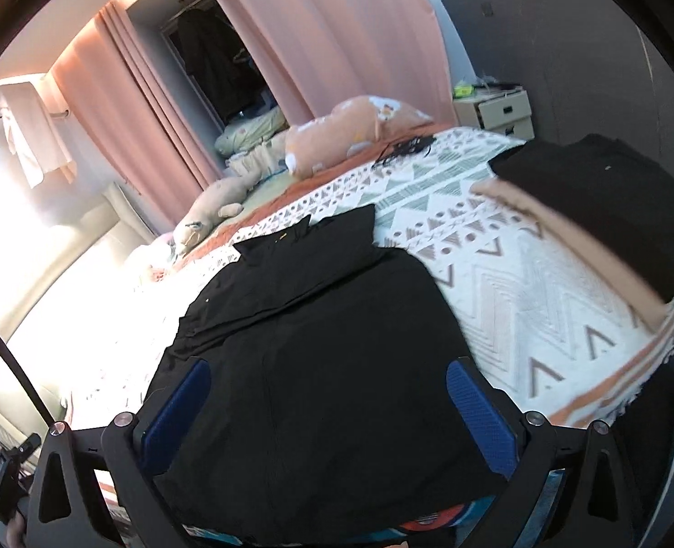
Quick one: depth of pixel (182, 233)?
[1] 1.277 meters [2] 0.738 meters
[1] 1.277 meters
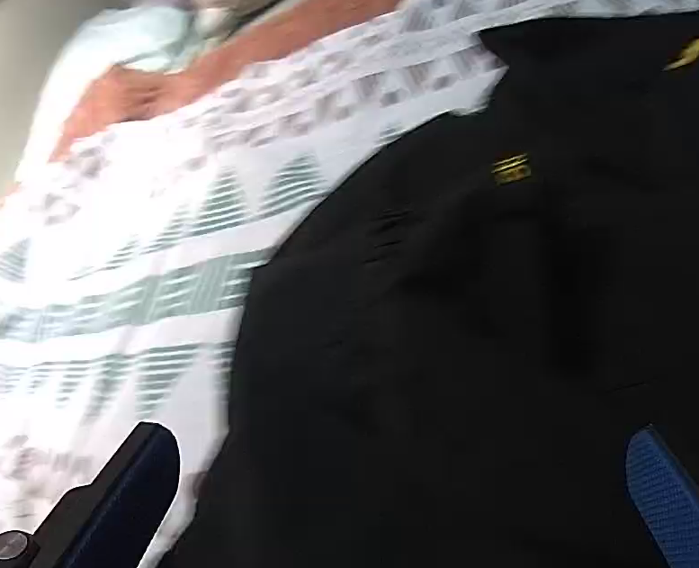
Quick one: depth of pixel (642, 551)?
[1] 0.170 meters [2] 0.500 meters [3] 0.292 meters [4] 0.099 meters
[1] 0.170 meters
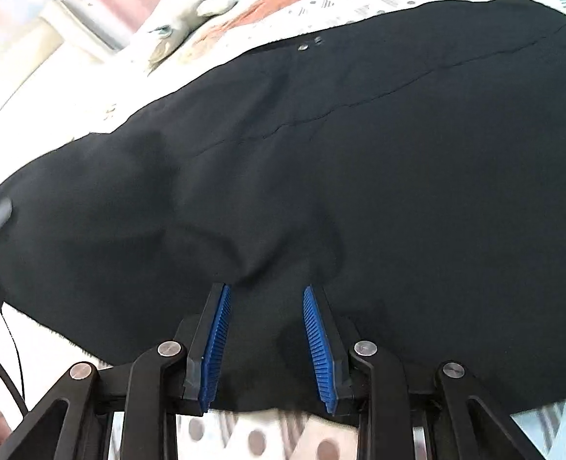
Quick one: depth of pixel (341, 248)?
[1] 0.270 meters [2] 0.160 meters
[2] 0.160 meters
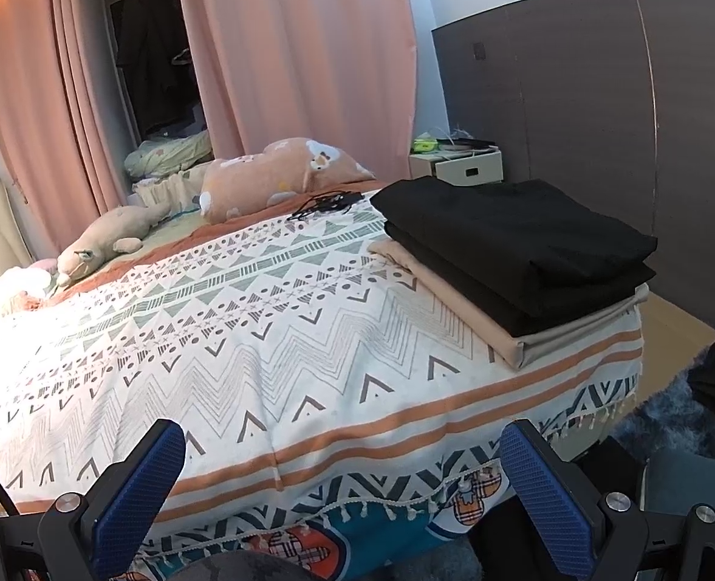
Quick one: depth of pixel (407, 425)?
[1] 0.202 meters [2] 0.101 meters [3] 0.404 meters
[3] 0.404 meters
